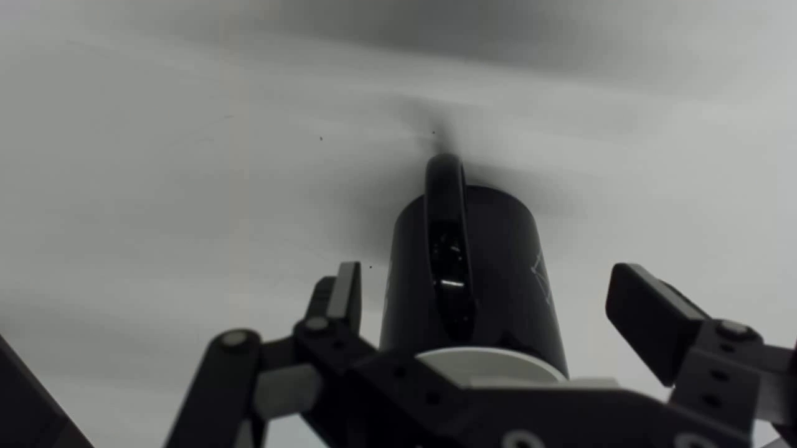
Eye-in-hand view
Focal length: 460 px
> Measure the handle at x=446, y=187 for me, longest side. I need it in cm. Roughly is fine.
8
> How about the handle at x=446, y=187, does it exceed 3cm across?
No.
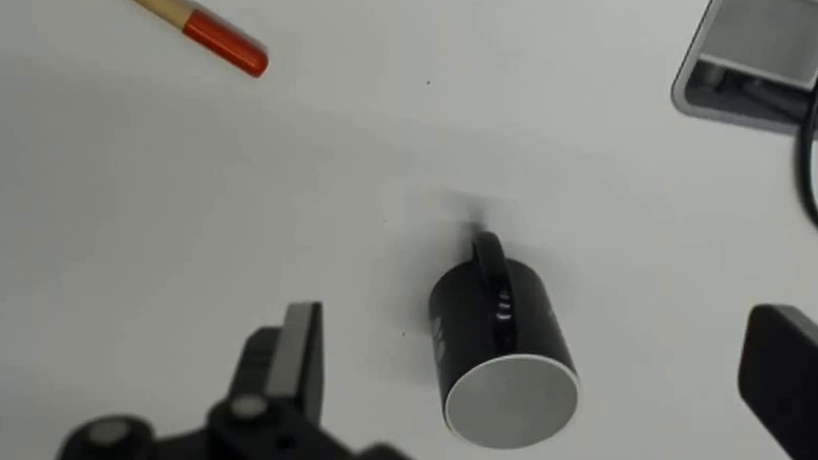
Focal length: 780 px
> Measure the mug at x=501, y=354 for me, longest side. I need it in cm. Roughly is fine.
14
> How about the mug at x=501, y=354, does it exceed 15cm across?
No.
